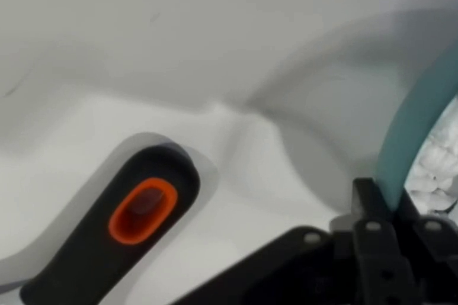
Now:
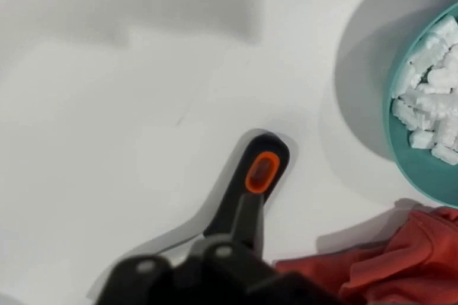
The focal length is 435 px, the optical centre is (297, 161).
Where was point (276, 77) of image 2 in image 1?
[202, 55]
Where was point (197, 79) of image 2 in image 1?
[53, 22]
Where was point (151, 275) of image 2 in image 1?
on the gripper
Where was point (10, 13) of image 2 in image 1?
out of view
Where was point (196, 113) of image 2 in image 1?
[44, 83]
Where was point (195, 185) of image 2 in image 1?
[28, 204]
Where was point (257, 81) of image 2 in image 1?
[166, 53]
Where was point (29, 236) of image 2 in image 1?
out of view
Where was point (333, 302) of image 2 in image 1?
on the gripper
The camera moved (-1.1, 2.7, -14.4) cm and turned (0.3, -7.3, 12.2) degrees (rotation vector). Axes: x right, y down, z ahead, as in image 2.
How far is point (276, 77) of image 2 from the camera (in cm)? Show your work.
Same point in image 1: (202, 55)
Lens distortion: small
With the camera's turn undone = (202, 55) rotated by (-0.3, 7.3, -12.2) degrees = (239, 76)
Shift in x = 239 - 276 = -37 px
Pixels from centre = 239 - 297 = -58 px
Depth = (focal length × move right - pixels from centre × move ahead) / shift = (435 × (-1.1) - (-58) × (-14.4)) / (-37) = (-478.5 - 835.2) / (-37) = -1313.7 / (-37) = 35.5 cm
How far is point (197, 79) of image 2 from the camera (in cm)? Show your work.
Same point in image 1: (53, 22)
Lens distortion: small
With the camera's turn undone = (53, 22) rotated by (-0.3, 7.3, -12.2) degrees = (100, 79)
Shift in x = 100 - 197 = -97 px
Pixels from centre = 100 - 297 = -197 px
Depth = (focal length × move right - pixels from centre × move ahead) / shift = (435 × (-1.1) - (-197) × (-14.4)) / (-97) = (-478.5 - 2836.8) / (-97) = -3315.3 / (-97) = 34.2 cm
